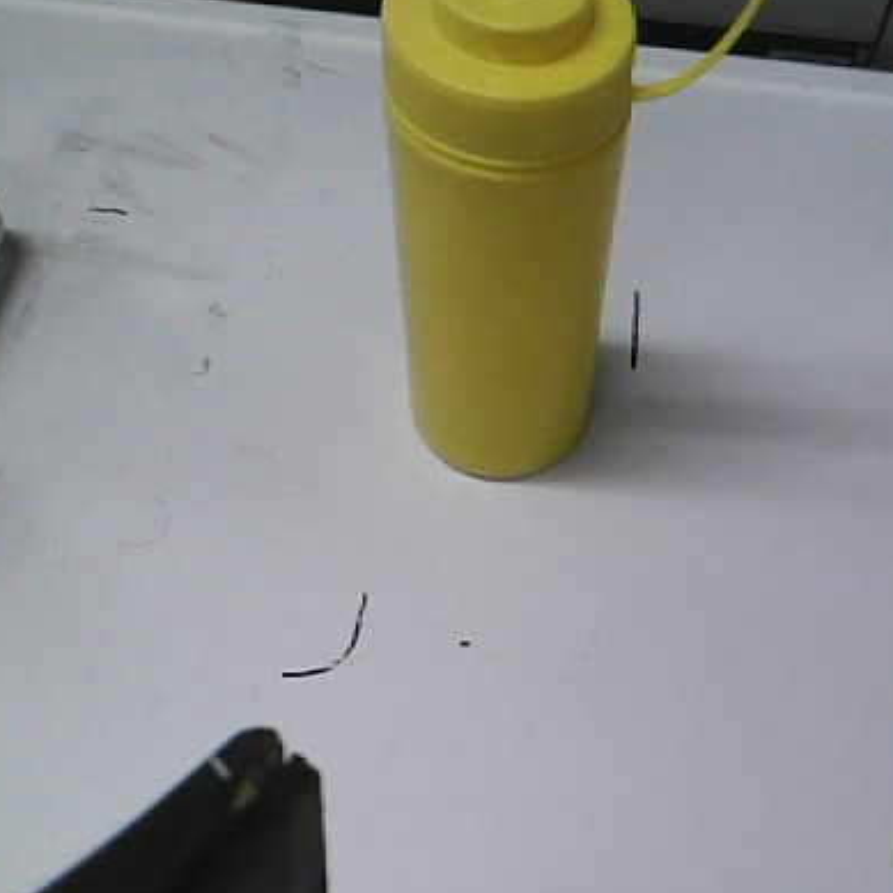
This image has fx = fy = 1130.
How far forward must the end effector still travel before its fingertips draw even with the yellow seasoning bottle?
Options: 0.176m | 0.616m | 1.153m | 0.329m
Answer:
0.176m
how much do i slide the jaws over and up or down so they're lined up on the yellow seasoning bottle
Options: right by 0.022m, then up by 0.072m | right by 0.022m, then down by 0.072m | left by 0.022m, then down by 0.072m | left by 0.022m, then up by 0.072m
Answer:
left by 0.022m, then up by 0.072m
